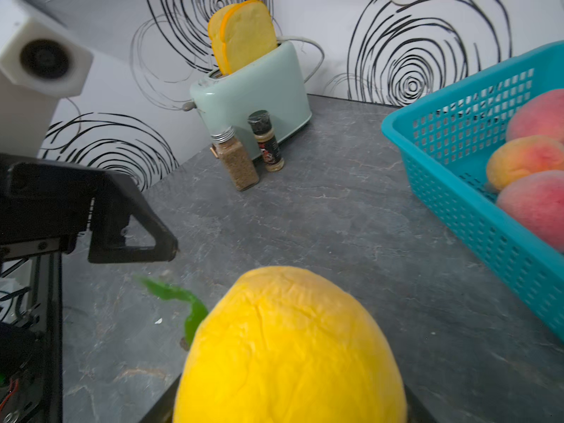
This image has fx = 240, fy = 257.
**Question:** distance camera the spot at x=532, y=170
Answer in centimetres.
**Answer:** 24.1 centimetres

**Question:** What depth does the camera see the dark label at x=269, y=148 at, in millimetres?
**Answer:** 451 millimetres

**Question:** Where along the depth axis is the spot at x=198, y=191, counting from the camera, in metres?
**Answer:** 0.527 metres

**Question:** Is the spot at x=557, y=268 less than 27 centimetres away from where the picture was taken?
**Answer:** yes

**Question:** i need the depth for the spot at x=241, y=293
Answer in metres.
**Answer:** 0.071 metres

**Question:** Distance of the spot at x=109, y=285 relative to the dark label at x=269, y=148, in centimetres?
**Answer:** 36.6 centimetres

